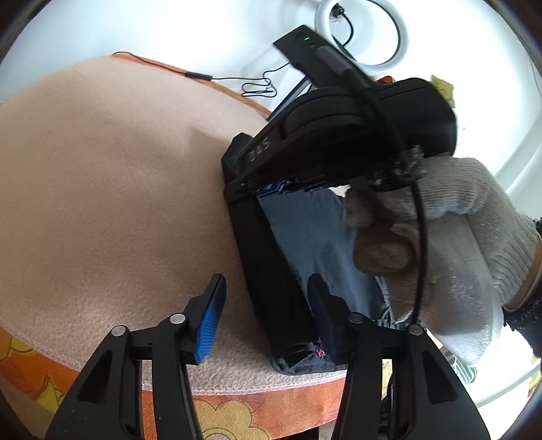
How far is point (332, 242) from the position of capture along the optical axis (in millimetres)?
256

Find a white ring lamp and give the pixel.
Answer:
(362,37)

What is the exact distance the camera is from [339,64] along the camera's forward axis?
7.7 cm

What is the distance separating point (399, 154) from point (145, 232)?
160mm

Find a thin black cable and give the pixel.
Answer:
(257, 84)

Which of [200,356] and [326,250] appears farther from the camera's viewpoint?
[326,250]

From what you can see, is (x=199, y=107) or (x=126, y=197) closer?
(x=126, y=197)

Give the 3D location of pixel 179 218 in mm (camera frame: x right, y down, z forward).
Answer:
(-72, -5, 159)

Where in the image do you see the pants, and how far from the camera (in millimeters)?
(271,270), 146 millimeters

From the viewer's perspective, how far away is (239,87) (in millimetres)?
475

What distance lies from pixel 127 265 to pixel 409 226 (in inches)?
6.51

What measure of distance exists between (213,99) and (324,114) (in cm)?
37.5

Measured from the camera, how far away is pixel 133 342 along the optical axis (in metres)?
0.062

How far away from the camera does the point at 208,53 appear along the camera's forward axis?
15.20 inches

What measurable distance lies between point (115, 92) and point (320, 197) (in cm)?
35.1

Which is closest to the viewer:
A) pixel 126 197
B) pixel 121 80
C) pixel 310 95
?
pixel 310 95

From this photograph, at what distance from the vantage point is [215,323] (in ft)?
0.301

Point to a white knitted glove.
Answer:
(457, 237)

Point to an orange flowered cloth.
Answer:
(237,409)

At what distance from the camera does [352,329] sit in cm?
7.2

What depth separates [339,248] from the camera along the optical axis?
0.847 feet

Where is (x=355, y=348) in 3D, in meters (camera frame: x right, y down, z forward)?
(0.033, 0.046, 0.062)
